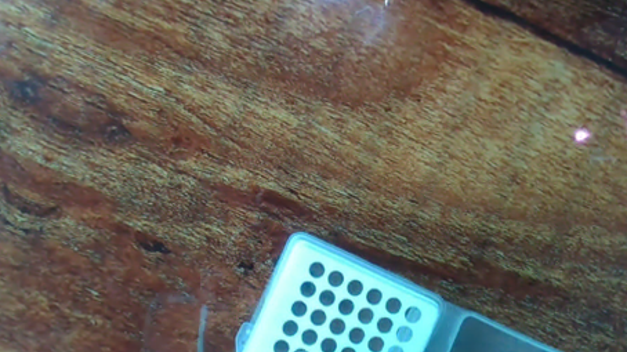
The camera is separated from the spot at pixel (321,83) by 0.394 meters.
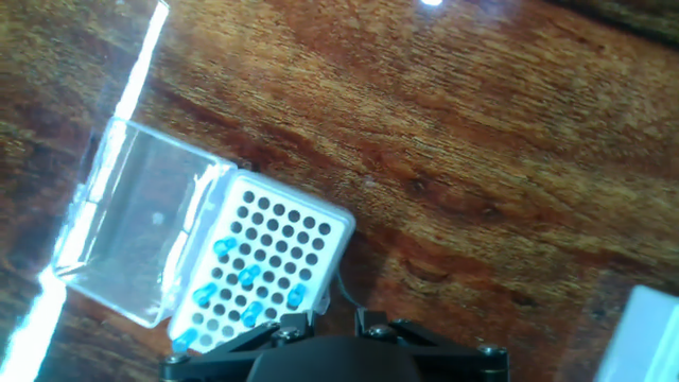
The camera is separated from the spot at pixel (305,270) by 0.307 meters.
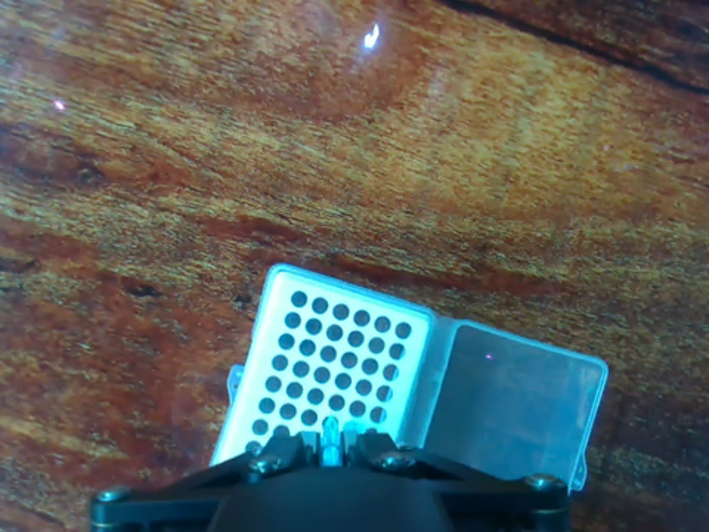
The camera is separated from the spot at pixel (519,139) by 0.384 meters.
